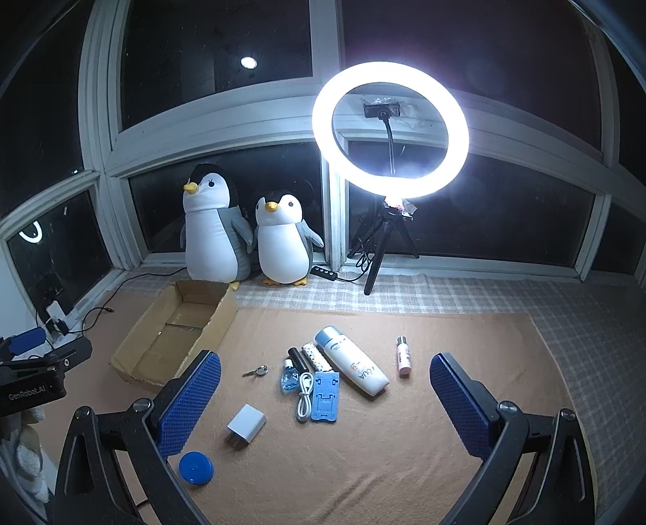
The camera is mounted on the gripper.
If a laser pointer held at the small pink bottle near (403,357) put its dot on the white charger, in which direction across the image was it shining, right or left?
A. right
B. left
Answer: B
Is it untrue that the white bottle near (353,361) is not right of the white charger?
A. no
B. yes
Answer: B
